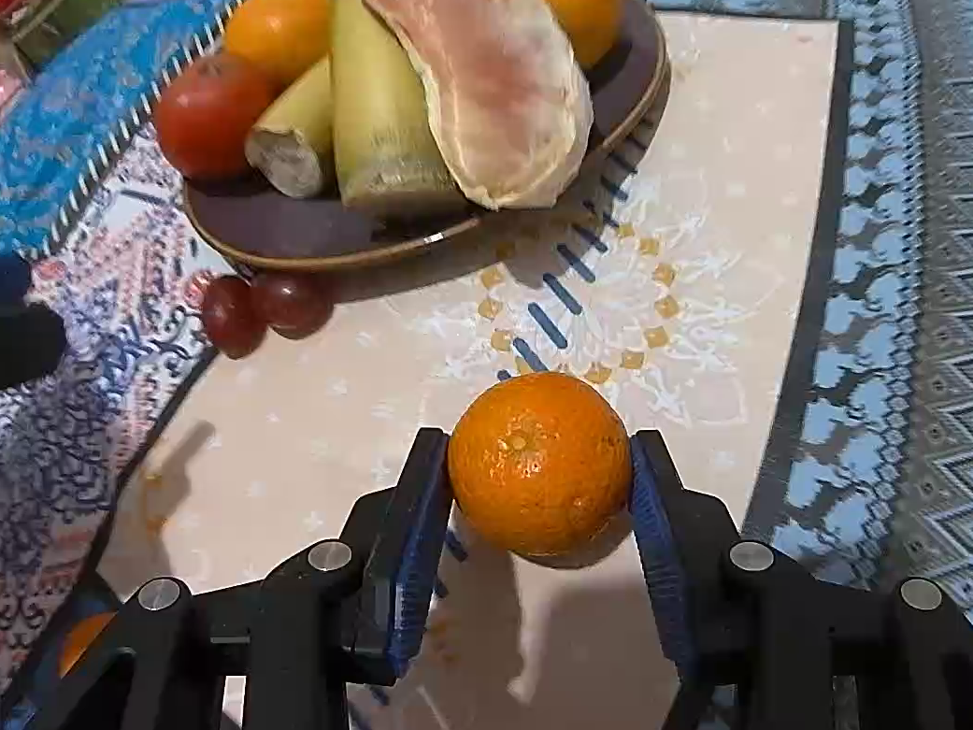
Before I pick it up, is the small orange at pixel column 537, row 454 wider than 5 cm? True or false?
False
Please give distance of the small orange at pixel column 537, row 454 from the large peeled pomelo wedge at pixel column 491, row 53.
Straight line: 100 mm.
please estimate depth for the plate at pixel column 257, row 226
About 178 mm from the camera.
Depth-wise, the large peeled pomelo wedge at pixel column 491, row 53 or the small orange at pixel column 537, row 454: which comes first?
The small orange, I think.
